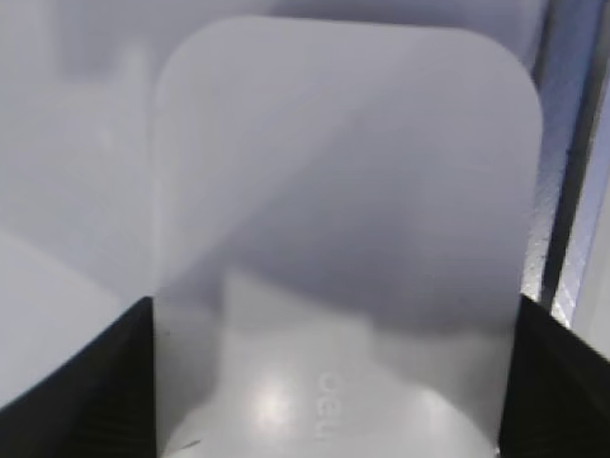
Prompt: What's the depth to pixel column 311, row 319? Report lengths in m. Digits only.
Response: 0.11

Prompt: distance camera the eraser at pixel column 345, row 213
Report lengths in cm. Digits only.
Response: 10

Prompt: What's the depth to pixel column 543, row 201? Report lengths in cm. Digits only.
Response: 13

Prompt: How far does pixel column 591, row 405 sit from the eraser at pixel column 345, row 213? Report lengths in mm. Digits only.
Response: 44

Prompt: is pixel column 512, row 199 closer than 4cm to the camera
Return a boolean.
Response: false

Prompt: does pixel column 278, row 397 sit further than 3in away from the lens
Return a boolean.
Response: true

